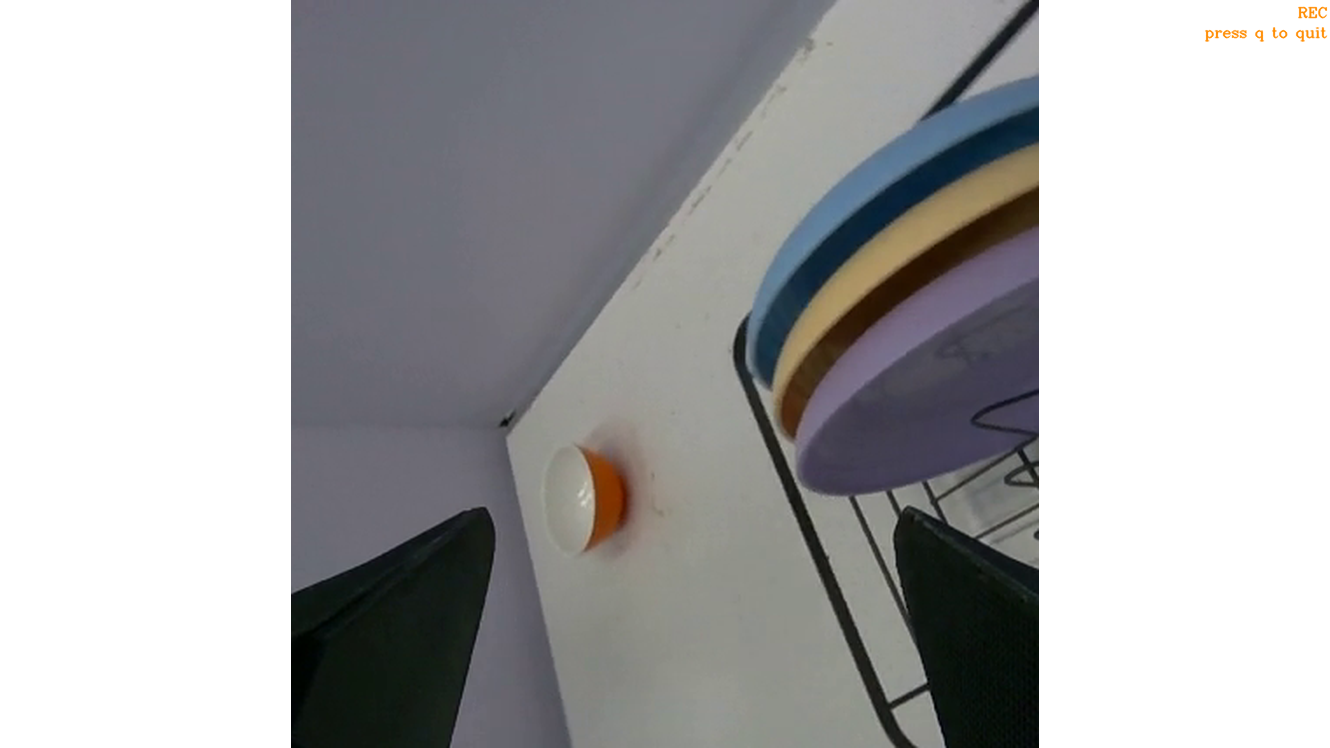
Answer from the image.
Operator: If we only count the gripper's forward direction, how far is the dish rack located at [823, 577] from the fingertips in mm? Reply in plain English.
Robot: For the fingertips to be even with the dish rack located at [823, 577], the arm must advance 157 mm.
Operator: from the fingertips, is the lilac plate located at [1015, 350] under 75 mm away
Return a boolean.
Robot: False
